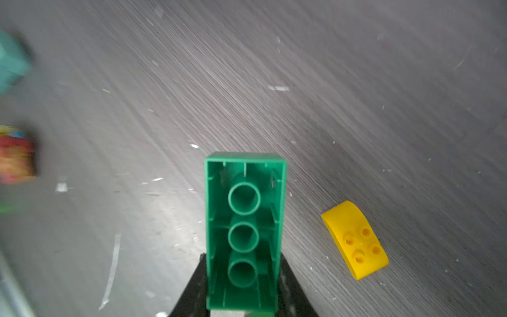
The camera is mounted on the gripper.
[request] Does the yellow brick have a width larger than 80 millimeters? (yes/no)
[reply] no
[request] what depth is the yellow brick at
(Unit: millimeters) Number only.
[reply] 159
